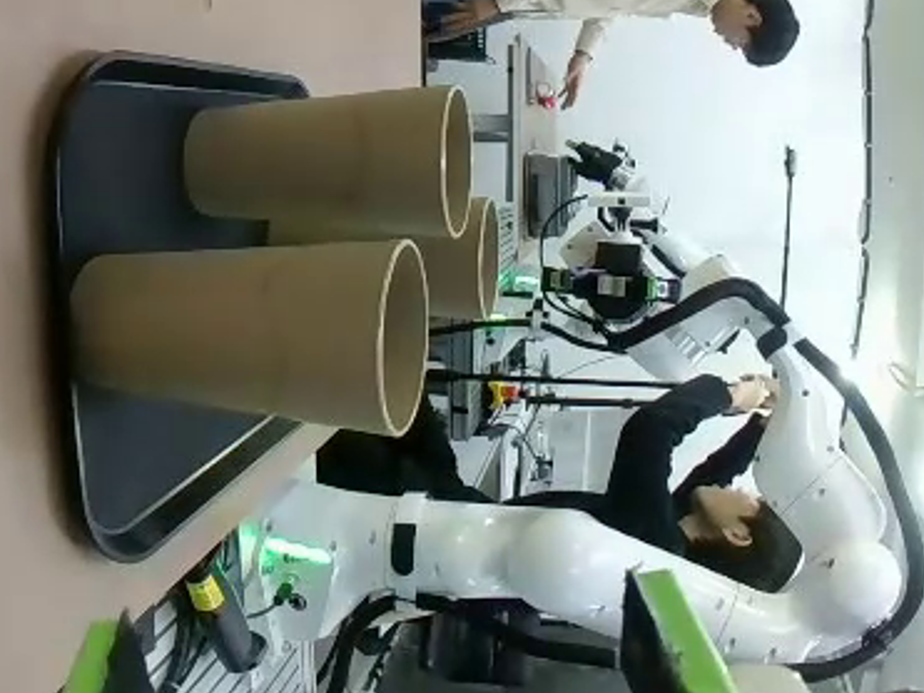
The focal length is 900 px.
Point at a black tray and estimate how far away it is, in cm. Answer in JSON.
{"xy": [145, 462], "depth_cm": 47.9}
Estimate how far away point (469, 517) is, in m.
0.936
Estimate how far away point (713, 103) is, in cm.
319.4
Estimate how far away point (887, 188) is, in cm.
346.5
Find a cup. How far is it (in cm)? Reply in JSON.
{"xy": [305, 332], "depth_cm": 36.5}
